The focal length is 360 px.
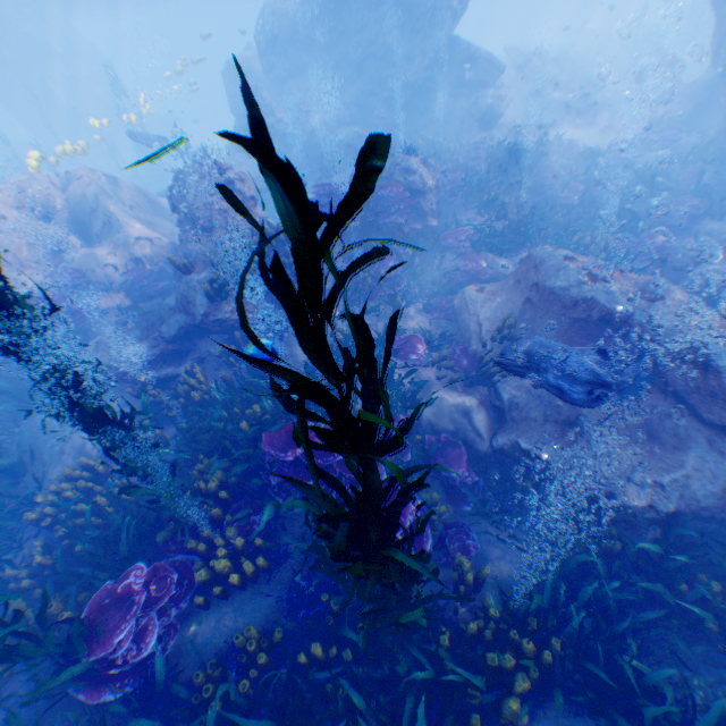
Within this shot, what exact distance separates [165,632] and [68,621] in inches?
48.4

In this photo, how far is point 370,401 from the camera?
2.37 metres

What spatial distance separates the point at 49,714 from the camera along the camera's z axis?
4930mm

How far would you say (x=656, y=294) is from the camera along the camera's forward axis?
719 cm

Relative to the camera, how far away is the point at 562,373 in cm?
593

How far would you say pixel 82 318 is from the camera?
10.6 m

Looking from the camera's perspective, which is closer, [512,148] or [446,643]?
[446,643]

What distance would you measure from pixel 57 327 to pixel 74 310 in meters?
0.64

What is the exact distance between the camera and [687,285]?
910 cm

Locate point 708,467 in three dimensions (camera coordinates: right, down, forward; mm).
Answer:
(5680, 1725, 5969)

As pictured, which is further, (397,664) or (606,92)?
(606,92)

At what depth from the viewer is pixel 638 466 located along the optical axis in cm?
591

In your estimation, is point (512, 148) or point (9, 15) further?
point (9, 15)

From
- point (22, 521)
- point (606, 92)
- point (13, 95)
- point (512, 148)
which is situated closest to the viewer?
point (22, 521)

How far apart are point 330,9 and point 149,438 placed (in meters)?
23.7

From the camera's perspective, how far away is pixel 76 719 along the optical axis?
436 centimetres

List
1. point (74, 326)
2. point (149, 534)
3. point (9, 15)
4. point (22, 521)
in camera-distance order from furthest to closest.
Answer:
point (9, 15) → point (74, 326) → point (22, 521) → point (149, 534)

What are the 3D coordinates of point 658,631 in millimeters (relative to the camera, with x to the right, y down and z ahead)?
(3927, 3565, 4824)

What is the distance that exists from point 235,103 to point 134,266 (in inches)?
791

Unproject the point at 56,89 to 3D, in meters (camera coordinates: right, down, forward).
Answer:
(-30.14, -26.91, 35.66)

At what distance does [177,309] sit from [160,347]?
125 cm

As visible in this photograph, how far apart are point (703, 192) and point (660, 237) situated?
17.7 feet

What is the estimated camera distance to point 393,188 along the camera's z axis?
34.4 ft
